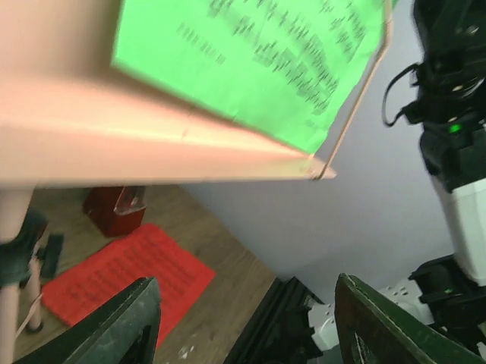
The green sheet at pixel 276,66 sits 12 centimeters from the gripper's fingertips.
